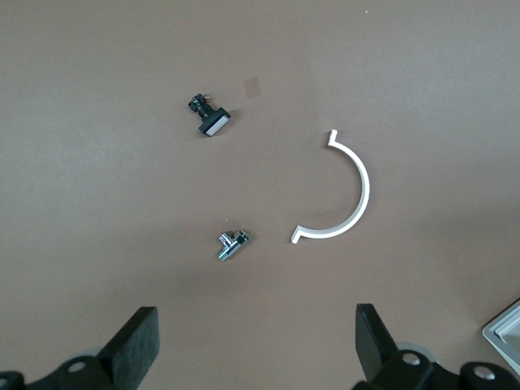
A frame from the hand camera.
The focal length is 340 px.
Measured at the fingertips, my distance to the white curved strip is 38.9 cm.
